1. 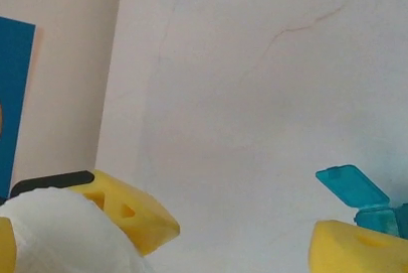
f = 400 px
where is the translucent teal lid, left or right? right
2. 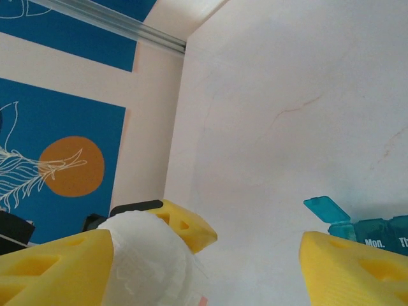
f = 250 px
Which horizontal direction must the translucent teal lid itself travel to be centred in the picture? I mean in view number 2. left
